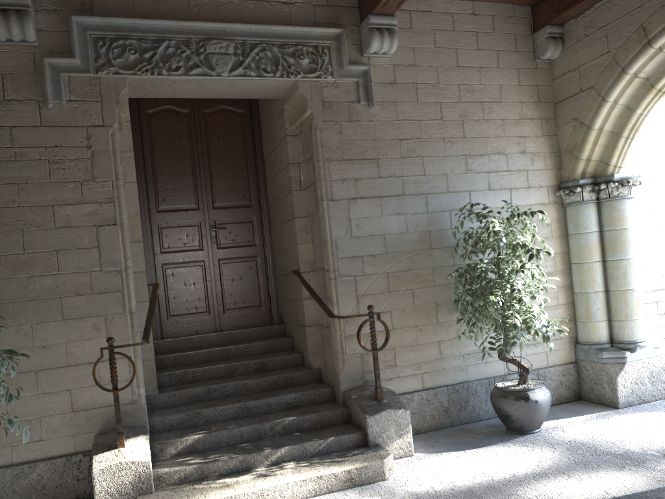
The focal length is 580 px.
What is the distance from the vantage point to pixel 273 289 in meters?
5.01

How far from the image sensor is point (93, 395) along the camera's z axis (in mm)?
3442

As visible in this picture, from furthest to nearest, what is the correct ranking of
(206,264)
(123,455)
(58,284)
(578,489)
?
1. (206,264)
2. (58,284)
3. (123,455)
4. (578,489)

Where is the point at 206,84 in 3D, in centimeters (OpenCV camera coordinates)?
(-83, -127, 381)

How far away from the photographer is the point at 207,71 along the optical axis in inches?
145

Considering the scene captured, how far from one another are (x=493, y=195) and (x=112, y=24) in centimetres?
288

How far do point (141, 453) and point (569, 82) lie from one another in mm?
4000

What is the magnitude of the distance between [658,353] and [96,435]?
4.02 m

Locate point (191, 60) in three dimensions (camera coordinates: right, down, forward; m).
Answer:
(-0.90, -1.37, 3.65)

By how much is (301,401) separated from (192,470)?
0.97 meters

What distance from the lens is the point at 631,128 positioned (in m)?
4.18

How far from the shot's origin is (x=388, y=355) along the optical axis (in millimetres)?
4083

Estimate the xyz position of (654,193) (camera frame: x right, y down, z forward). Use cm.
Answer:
(276, -71, 494)

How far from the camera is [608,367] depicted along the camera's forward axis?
14.2 ft

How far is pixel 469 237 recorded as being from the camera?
3.94m

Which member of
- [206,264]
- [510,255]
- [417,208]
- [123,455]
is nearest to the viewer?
[123,455]

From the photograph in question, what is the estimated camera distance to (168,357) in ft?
14.5

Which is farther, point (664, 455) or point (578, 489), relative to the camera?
point (664, 455)

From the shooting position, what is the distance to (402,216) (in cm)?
415

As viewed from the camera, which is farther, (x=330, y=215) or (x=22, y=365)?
(x=330, y=215)

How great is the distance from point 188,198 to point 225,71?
139 cm

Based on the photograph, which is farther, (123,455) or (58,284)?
(58,284)

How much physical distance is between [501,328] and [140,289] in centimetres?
240
